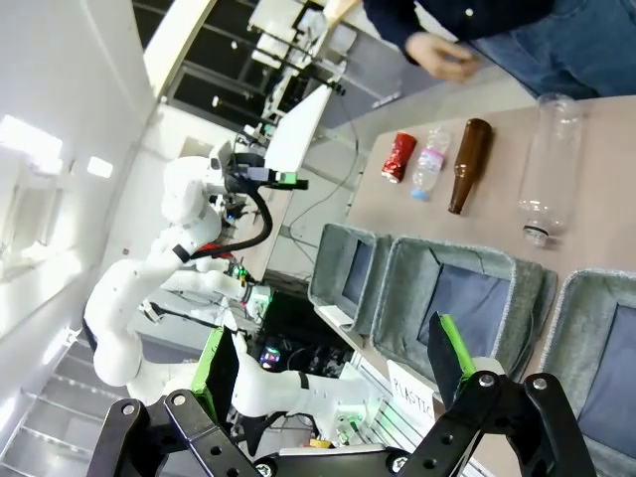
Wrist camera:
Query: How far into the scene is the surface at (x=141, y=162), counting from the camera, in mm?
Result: ~5142 mm.
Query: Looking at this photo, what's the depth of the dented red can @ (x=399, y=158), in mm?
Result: ~900 mm.
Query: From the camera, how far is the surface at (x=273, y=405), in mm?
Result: ~851 mm.
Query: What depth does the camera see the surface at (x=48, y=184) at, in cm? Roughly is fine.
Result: ~241 cm.
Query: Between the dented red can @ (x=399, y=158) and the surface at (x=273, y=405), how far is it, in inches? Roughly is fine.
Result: ~28 in.
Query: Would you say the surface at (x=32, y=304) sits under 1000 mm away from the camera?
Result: No.
